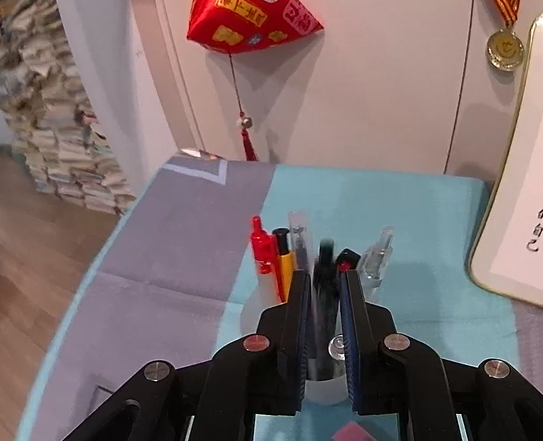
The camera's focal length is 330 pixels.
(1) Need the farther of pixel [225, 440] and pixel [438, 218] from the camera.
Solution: pixel [438, 218]
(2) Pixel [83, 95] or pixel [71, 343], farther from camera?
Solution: pixel [83, 95]
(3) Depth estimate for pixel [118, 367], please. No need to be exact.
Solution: 25 cm
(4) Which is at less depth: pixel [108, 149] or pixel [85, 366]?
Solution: pixel [85, 366]
